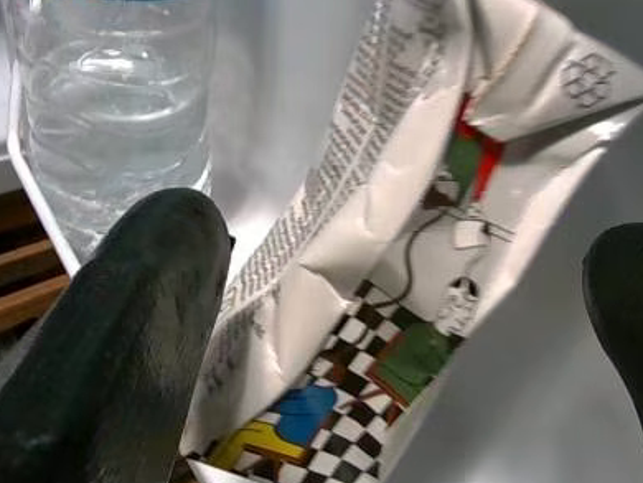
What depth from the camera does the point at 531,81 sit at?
95 millimetres

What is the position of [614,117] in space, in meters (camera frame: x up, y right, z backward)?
(0.018, 0.043, -0.093)

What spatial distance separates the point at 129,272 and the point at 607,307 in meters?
0.07

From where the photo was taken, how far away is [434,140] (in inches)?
3.91

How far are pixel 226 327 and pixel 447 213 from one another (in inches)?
1.68

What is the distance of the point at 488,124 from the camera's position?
3.90 inches

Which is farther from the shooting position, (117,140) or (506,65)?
(117,140)

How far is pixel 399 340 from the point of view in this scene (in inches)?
4.37

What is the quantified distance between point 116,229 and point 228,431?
0.147 feet

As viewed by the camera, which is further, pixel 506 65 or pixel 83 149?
pixel 83 149

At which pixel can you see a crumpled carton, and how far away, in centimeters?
[409, 241], 10.7 centimeters

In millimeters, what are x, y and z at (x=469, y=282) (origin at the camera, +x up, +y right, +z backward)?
(-7, 24, -107)

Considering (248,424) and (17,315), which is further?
(17,315)

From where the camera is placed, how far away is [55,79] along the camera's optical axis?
7.92 inches

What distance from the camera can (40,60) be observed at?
0.645ft

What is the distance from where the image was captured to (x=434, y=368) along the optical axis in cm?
11.4

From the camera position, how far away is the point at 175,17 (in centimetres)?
18.2

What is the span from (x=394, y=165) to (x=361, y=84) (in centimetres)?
1.8
